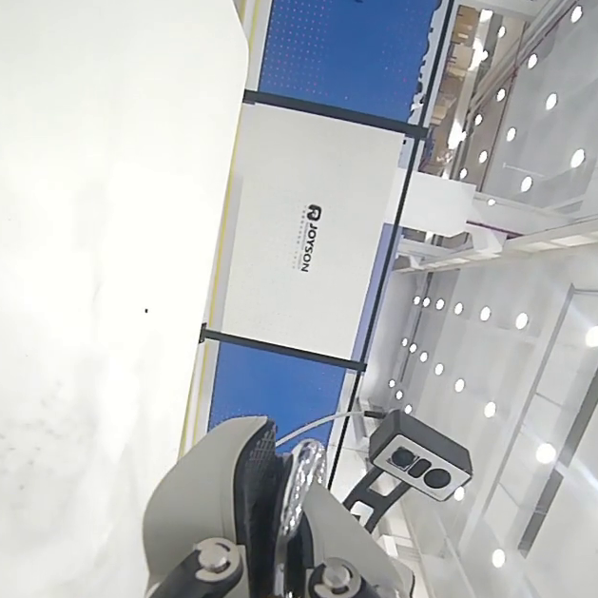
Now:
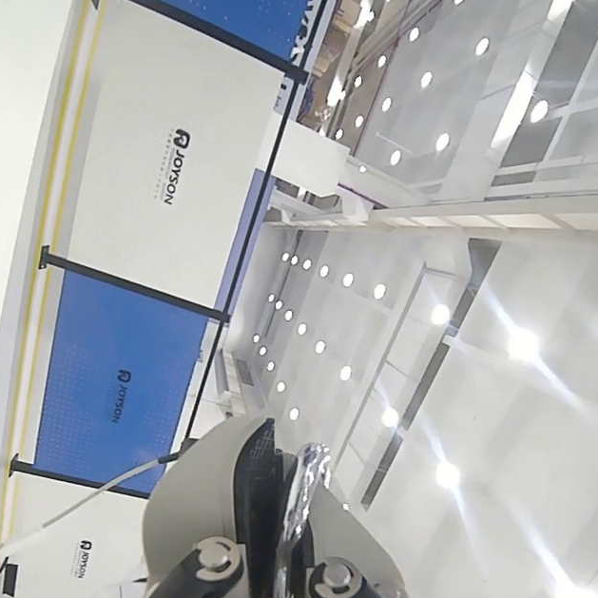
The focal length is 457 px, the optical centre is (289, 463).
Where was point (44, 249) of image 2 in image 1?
[203, 326]
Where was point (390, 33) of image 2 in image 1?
[506, 66]
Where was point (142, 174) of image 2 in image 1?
[281, 249]
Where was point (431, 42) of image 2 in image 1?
[551, 65]
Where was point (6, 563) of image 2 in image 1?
out of view
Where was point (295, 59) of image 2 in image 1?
[413, 116]
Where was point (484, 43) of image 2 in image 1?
out of view
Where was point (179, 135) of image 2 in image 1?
[311, 210]
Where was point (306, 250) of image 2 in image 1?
[438, 291]
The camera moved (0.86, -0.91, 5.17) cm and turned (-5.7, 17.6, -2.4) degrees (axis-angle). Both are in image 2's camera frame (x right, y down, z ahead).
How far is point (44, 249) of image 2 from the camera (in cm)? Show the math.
Match in image 1: (203, 326)
Lens distortion: too large to triangulate
Estimated depth ~ 269.4 cm
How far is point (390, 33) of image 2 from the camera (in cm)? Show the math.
Match in image 1: (506, 66)
Lens distortion: too large to triangulate
Estimated depth ~ 575.7 cm
